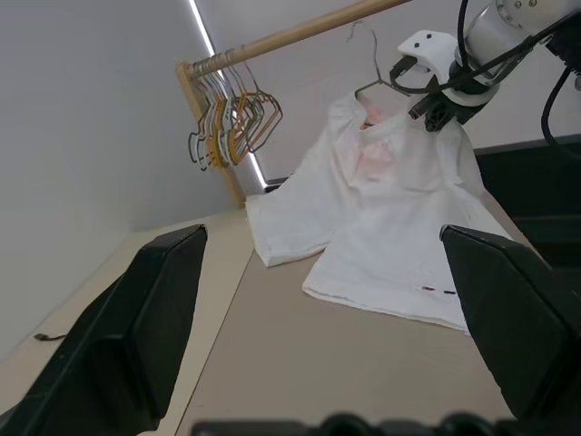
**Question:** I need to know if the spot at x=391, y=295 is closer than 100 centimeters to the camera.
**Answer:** yes

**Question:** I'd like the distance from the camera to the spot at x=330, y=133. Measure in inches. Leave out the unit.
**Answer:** 22.4

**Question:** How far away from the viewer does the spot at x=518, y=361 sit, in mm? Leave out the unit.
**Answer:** 71

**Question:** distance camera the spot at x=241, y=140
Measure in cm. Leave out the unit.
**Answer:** 68.8

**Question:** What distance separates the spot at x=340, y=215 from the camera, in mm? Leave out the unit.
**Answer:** 566

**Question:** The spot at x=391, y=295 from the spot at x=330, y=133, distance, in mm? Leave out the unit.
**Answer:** 282

